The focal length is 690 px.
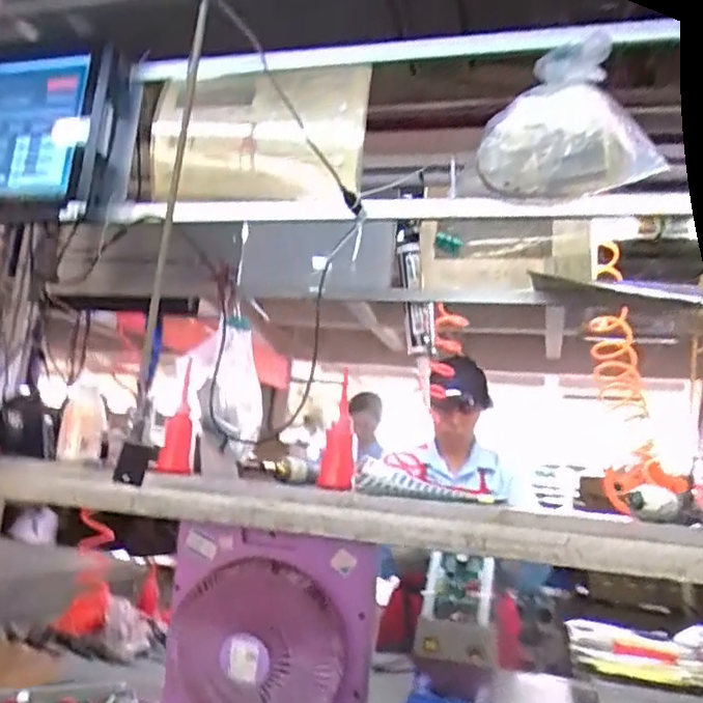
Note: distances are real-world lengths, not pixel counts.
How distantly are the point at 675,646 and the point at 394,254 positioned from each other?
145.4 cm

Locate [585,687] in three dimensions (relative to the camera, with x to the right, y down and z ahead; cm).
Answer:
(56.5, 81.3, 166.2)

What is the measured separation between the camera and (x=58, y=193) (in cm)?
99.9

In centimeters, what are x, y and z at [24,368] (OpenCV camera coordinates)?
(-70.0, 3.7, 147.3)

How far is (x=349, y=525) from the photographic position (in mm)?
881

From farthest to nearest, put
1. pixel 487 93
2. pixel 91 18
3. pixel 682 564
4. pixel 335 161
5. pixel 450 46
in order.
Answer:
1. pixel 487 93
2. pixel 91 18
3. pixel 450 46
4. pixel 335 161
5. pixel 682 564

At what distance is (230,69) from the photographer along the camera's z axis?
1.101 meters

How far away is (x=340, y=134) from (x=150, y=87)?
0.330 m

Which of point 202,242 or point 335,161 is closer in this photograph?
point 335,161

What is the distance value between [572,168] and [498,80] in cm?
72.9

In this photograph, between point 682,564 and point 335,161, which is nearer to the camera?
point 682,564

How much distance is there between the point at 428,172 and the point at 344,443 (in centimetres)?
69.5

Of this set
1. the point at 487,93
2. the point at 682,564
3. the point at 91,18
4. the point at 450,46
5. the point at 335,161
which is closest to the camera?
the point at 682,564

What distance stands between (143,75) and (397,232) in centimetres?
53.5

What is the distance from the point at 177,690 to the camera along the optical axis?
0.978m

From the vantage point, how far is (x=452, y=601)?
4.478ft

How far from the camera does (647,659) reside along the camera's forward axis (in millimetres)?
1856

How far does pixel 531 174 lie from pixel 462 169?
9.1cm

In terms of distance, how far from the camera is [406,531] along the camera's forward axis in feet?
2.795

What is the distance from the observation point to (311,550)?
1035 millimetres

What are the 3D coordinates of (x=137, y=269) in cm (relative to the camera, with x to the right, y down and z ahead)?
(-49.3, -19.0, 158.3)

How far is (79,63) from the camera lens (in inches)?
42.59

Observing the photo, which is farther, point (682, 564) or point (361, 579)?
point (361, 579)
